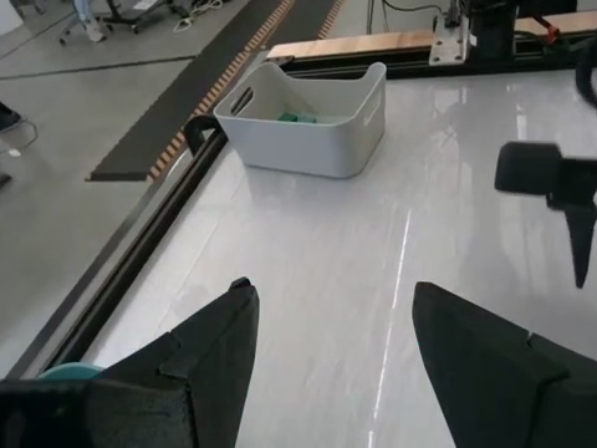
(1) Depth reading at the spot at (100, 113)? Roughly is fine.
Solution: Estimated at 2898mm.
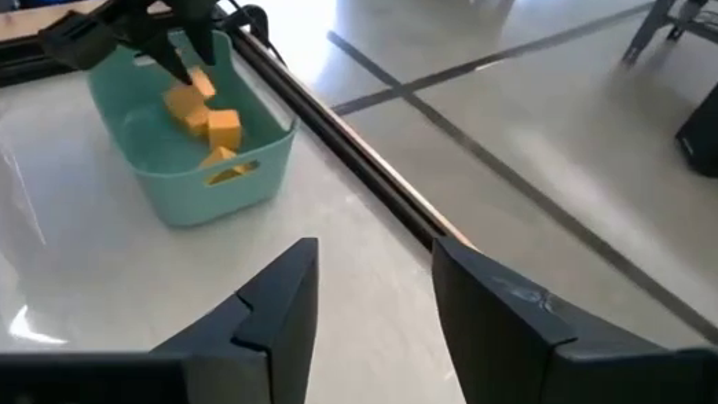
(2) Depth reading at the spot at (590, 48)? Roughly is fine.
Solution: Estimated at 2572mm.
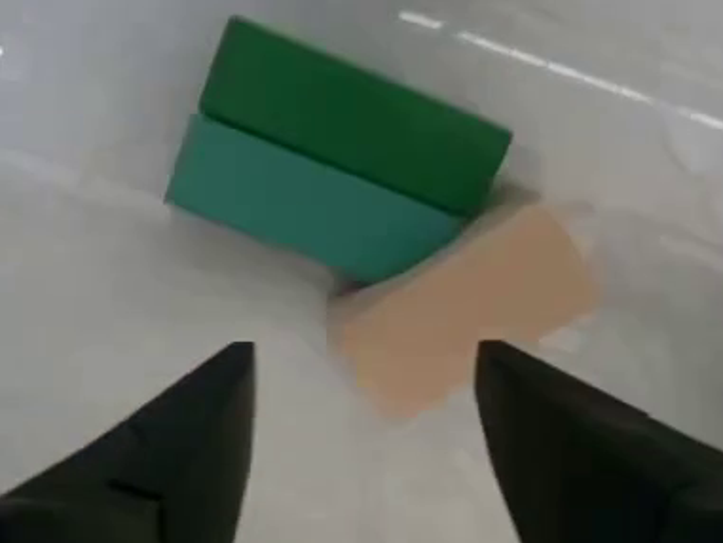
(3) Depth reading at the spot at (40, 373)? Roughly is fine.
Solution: Estimated at 186mm.
